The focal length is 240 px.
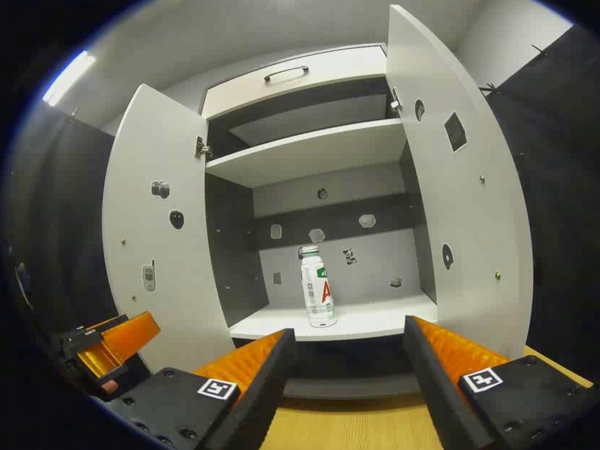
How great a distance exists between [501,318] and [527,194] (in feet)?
3.107

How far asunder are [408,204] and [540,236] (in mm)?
663

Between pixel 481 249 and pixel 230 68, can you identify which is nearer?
pixel 481 249

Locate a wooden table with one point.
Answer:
[355,431]

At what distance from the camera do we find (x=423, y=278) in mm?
610

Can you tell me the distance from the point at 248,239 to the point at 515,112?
53.22 inches

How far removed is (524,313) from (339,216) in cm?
67.7

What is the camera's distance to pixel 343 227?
0.766 metres

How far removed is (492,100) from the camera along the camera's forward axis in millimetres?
700

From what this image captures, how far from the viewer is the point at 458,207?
235 mm

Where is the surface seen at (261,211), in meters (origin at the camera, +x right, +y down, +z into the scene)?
(-0.142, -0.055, 0.843)

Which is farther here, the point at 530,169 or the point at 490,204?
the point at 530,169

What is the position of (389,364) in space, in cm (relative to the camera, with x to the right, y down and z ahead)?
(25.5, 49.7, 54.9)

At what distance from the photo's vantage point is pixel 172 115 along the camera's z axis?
1.303 ft

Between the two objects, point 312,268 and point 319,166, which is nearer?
point 312,268

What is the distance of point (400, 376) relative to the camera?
1.557ft

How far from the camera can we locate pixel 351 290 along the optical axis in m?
0.751

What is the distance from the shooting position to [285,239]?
824mm
